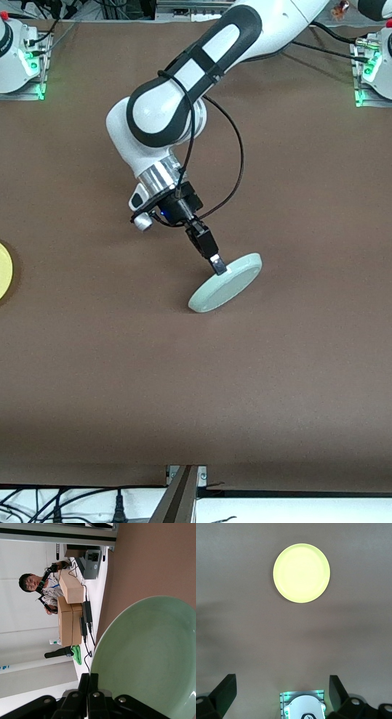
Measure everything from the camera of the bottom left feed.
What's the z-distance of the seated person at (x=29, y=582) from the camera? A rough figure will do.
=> 1822 mm.
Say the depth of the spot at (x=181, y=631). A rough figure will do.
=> 196 mm.
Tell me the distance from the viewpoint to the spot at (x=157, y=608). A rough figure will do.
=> 178 mm.
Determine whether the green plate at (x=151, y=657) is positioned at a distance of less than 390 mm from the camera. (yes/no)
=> Yes.
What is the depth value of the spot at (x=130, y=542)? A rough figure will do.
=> 382 mm.
